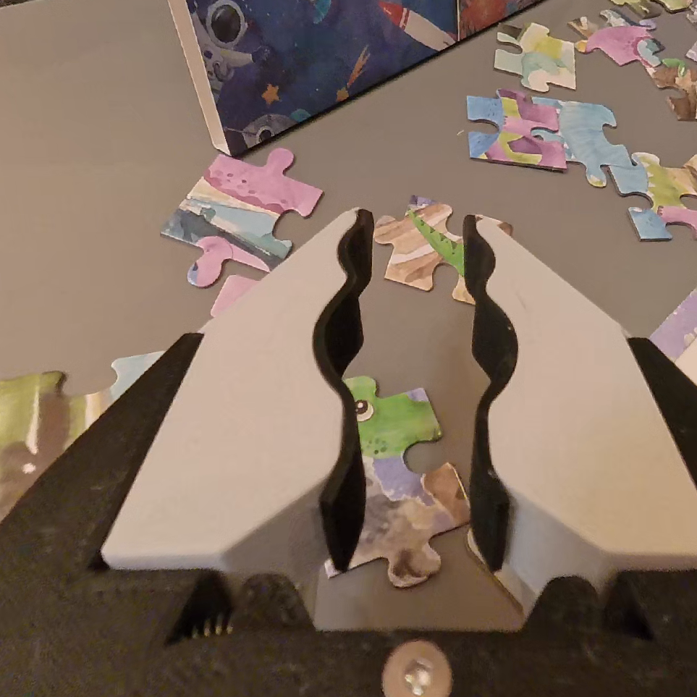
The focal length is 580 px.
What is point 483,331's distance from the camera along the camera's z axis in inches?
4.22

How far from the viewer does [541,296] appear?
0.331ft

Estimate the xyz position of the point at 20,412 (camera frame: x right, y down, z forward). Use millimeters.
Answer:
(-92, 16, 187)

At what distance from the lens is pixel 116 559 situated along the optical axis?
71 mm

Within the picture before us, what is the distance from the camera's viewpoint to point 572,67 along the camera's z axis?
0.30 meters

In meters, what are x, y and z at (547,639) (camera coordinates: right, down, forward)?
(0.019, 0.026, 0.054)

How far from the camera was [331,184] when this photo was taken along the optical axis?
0.24 m

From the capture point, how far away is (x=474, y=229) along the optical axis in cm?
12.6

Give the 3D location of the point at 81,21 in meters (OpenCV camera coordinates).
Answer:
(-0.121, -0.154, 0.274)

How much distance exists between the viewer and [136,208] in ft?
0.74

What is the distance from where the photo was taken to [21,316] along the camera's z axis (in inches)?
7.93

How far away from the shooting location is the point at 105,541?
0.237 feet
